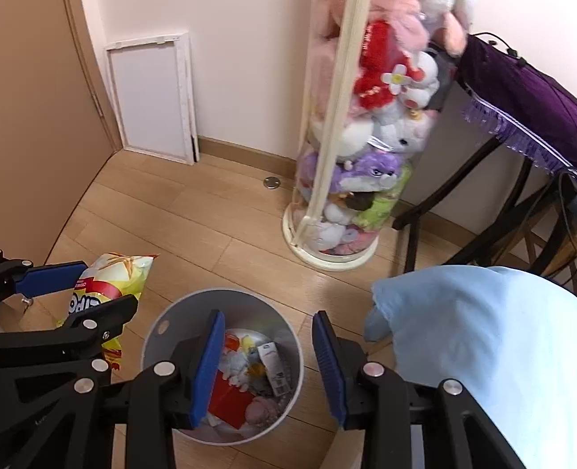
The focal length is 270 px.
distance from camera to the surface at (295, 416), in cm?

approximately 50.7cm

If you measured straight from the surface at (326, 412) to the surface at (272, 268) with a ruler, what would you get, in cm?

approximately 39.8cm

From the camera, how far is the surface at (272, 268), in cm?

approximately 73.0cm

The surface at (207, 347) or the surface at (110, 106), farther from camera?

the surface at (110, 106)

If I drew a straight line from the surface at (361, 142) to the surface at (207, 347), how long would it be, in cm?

approximately 43.2cm

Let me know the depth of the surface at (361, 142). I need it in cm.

approximately 44.0cm

